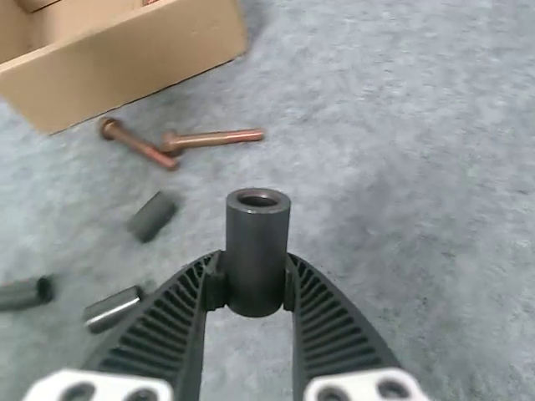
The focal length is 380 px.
Before the grasp: does the dark grey tubular sleeve fit within a 9 mm grip aperture? True or false?
false

How long is the dark grey tubular sleeve, as best you can tell? Roughly is fine. Use a full sentence.
From one end to the other, the dark grey tubular sleeve is roughly 43 mm.

What depth does the camera see the dark grey tubular sleeve at? Roughly is fine. Use a full sentence.
In this image, the depth of the dark grey tubular sleeve is roughly 115 mm.

